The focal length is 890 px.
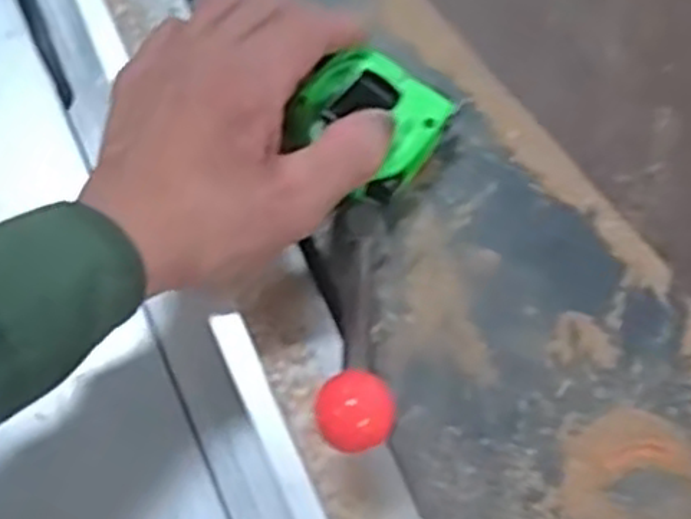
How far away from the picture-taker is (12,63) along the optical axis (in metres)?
0.500

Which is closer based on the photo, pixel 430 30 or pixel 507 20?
pixel 430 30

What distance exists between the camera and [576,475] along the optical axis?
0.396 m

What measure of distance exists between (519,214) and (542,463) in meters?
0.116

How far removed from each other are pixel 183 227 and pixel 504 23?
0.263 m

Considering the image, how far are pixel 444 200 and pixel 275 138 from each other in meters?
0.106

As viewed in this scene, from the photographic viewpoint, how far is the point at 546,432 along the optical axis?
0.400 metres

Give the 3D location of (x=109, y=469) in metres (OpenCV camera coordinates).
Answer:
(-0.118, 0.105, 0.442)

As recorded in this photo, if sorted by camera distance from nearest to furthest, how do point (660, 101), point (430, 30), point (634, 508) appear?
1. point (634, 508)
2. point (430, 30)
3. point (660, 101)

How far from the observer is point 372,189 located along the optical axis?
398mm

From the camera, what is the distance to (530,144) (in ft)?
1.428

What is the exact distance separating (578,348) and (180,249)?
189 millimetres

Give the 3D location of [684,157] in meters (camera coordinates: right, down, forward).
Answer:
(0.190, -0.057, 0.501)

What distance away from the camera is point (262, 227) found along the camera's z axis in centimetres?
34.4

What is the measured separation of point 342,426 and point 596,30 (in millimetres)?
307

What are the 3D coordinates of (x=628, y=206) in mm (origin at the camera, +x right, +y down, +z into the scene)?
(154, -29, 487)

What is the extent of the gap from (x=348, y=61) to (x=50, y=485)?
252 millimetres

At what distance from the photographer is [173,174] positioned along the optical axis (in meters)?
0.342

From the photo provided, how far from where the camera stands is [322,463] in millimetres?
395

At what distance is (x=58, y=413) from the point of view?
44.5cm

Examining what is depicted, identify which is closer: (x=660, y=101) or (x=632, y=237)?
(x=632, y=237)

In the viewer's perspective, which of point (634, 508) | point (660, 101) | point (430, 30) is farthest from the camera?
point (660, 101)

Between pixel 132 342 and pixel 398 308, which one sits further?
pixel 132 342
